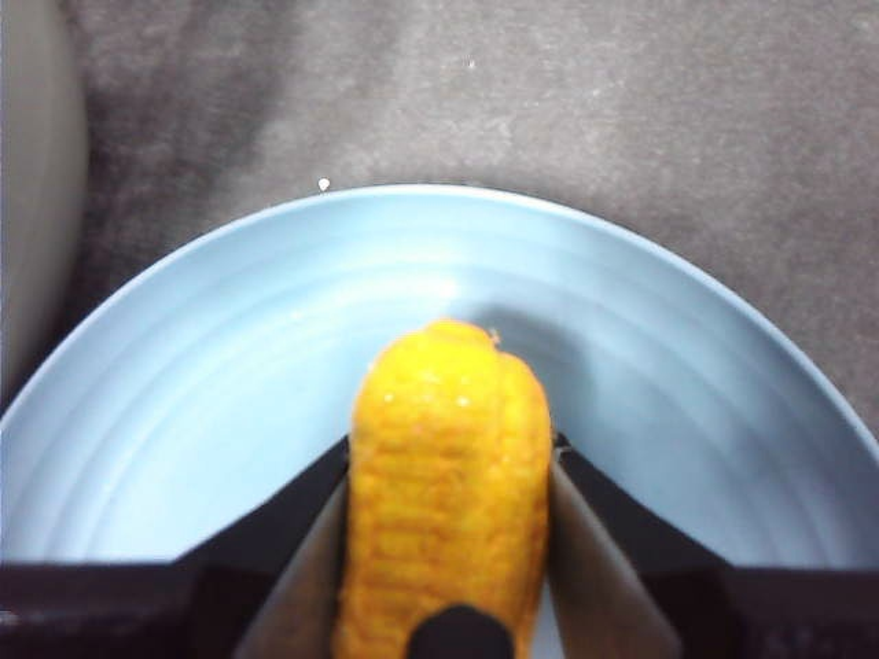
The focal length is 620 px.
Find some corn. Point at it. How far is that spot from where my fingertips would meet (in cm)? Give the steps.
Where the fingertips would meet: at (450, 446), depth ≈ 13.4 cm
Corn: at (449, 431), depth ≈ 10.2 cm
Ahead = object depth - fingertip depth = 10.2 - 13.4 = -3.2 cm
Right of the fingertips ≈ 0.0 cm
Down from the fingertips ≈ -0.9 cm
Straight-line distance = sqrt(ahead^2 + right^2 + down^2) = sqrt((-3.2)^2 + 0.0^2 + (-0.9)^2) = 3.3 cm
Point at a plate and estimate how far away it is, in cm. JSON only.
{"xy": [209, 380], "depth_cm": 14.9}
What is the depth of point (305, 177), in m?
0.170
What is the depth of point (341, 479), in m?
0.105
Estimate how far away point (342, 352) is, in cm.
14.6
